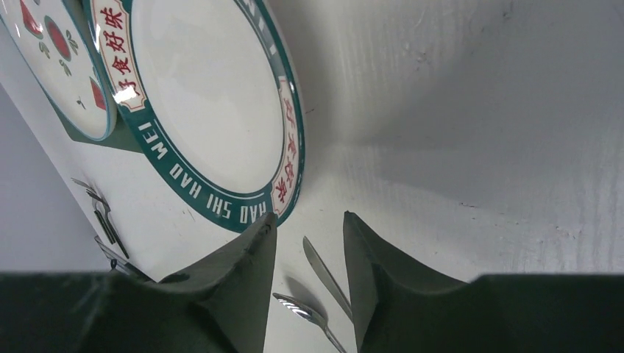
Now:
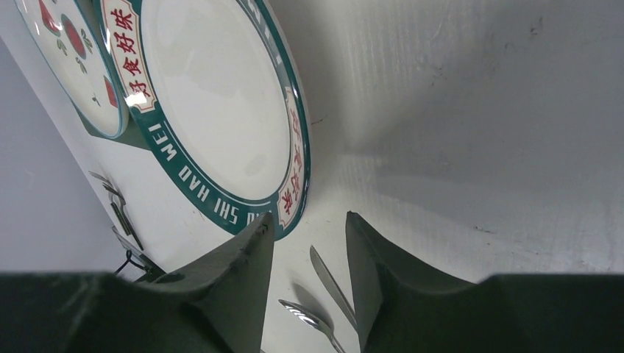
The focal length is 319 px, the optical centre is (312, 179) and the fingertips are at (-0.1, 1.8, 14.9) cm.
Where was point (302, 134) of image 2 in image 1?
[297, 121]
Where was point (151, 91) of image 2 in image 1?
[142, 90]
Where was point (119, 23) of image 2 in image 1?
[109, 22]
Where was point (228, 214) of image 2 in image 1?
[221, 209]
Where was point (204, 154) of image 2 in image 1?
[196, 150]
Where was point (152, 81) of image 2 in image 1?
[142, 80]
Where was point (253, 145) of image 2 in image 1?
[246, 138]
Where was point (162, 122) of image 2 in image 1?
[153, 120]
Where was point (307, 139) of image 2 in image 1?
[301, 127]
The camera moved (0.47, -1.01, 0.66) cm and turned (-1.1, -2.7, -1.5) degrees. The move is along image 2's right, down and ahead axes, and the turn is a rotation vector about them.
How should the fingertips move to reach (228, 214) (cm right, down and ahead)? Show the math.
Match in image 1: (221, 209)
Lens distortion: small
Without the rotation = (221, 209) rotated by (1.1, 2.7, 1.5) degrees = (237, 200)
Shift in y = 200 - 214 = -14 px
Pixels from centre = 200 - 179 = 21 px
Depth = (focal length * move down - pixels from centre * move ahead) / shift = (319 * (-1.01) - 21 * 0.66) / (-14) = (-322.19 - 13.86) / (-14) = -336.05 / (-14) = 24.0 cm
Right of the camera = (x - centre x) * depth / focal length = (228 - 312) * 24.0 / 319 = -6.3 cm
Down from the camera = (y - centre y) * depth / focal length = (214 - 179) * 24.0 / 319 = 2.6 cm
From the fingertips = (right, down, depth) - fingertips = (-6.3, 2.6, 24.0) - (-0.1, 1.8, 14.9) = (-6.2, 0.8, 9.1) cm
If I closed now, would that point be between the fingertips? no
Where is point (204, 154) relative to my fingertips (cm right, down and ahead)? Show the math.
Match in image 1: (196, 150)
Lens distortion: small, but there's too little parallax to triangulate reliably
Estimated depth ≈ 25.1 cm
Right of the camera = (x - centre x) * depth / focal length = (204 - 312) * 25.1 / 319 = -8.5 cm
Down from the camera = (y - centre y) * depth / focal length = (154 - 179) * 25.1 / 319 = -2.0 cm
From the fingertips = (right, down, depth) - fingertips = (-8.5, -2.0, 25.1) - (-0.1, 1.8, 14.9) = (-8.4, -3.8, 10.2) cm
If I closed now, would that point be between the fingertips? no
